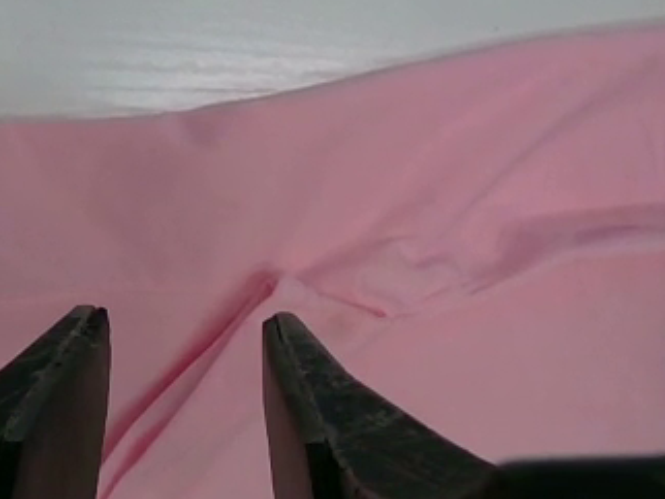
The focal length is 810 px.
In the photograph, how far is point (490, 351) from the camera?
340 mm

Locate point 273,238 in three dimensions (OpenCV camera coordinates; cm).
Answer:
(-2.1, -0.4, 28.4)

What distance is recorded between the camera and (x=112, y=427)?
0.264m

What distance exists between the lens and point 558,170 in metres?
0.343

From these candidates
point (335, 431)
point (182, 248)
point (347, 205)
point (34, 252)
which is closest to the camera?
point (335, 431)

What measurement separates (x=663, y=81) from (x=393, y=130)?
0.451 ft

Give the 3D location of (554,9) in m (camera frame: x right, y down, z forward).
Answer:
(0.087, -0.095, 0.332)

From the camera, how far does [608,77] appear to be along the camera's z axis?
0.349 metres

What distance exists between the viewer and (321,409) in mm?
95

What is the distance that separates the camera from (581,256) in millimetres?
355

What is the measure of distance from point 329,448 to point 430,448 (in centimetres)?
1.0

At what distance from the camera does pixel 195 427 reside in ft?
0.917

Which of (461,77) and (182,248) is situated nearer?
(182,248)

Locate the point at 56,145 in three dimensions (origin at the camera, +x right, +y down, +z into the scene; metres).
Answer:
(-0.086, -0.033, 0.242)

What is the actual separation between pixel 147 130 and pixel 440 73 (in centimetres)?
11.5

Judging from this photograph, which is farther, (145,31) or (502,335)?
(502,335)

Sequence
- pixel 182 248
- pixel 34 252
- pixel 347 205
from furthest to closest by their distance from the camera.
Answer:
pixel 347 205 → pixel 182 248 → pixel 34 252

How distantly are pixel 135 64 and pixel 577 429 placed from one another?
0.815 feet

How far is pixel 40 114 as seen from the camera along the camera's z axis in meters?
0.240

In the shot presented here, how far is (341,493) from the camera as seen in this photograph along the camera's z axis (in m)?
0.067

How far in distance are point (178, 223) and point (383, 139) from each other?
8.3cm

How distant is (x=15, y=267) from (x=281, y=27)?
120mm
